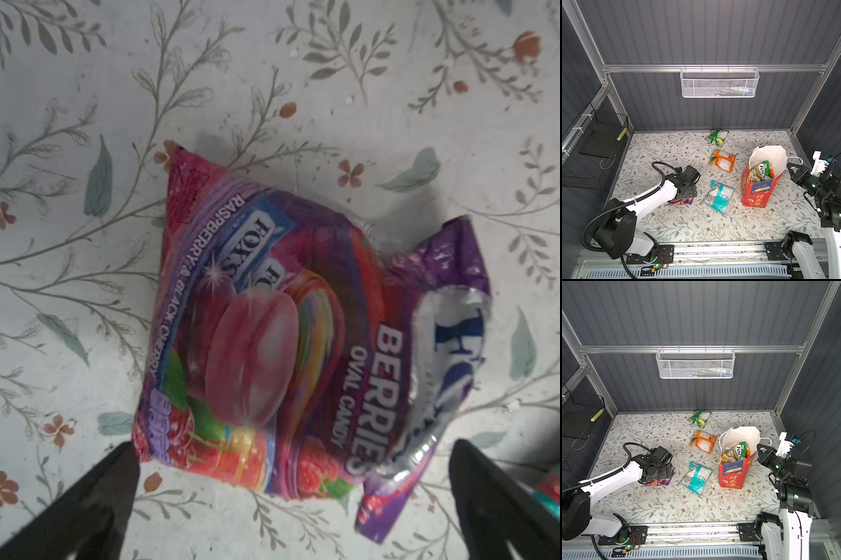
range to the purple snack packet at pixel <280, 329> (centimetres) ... 10.2
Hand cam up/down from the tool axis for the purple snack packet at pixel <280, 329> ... up
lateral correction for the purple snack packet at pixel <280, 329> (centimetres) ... left by 0.4
